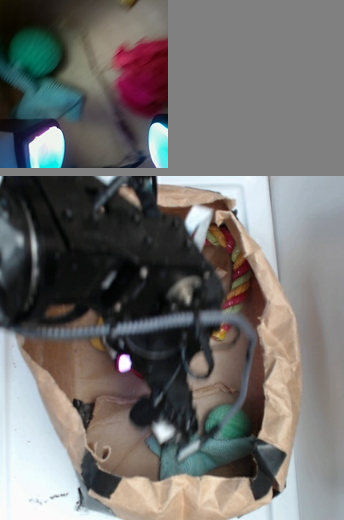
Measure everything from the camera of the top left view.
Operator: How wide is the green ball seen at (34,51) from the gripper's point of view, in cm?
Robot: Maybe 4.3cm.
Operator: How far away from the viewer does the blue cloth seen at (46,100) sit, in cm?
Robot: 10.3cm.
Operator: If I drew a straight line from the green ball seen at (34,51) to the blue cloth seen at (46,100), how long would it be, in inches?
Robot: ~1.7in
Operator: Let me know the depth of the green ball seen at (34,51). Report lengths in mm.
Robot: I'd estimate 92mm.
